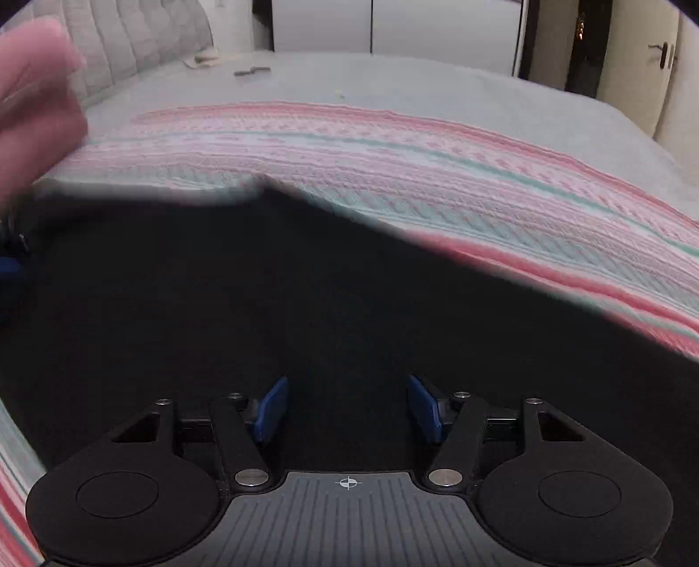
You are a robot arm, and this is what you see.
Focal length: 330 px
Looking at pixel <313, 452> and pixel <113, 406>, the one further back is pixel <113, 406>.
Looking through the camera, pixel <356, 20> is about 56.8 in away.
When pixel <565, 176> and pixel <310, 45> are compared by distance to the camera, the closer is pixel <565, 176>.
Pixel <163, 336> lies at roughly 6.7 in from the camera.
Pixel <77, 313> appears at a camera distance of 7.0 in.
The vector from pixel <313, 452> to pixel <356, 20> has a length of 81.2 in.
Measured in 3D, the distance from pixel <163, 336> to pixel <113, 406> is 2.0 in.
